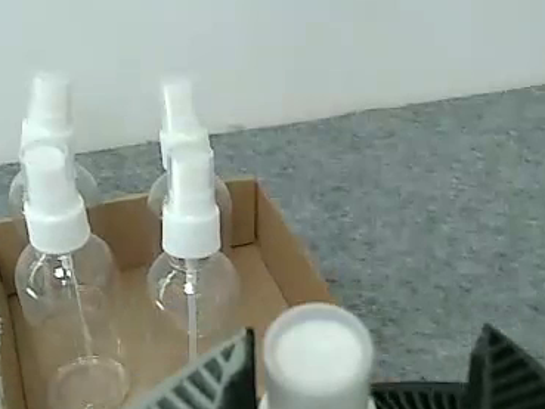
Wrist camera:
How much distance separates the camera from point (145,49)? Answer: ~53.2 cm
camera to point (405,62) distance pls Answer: ~61.8 cm
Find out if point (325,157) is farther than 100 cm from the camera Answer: No
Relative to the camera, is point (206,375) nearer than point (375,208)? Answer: Yes
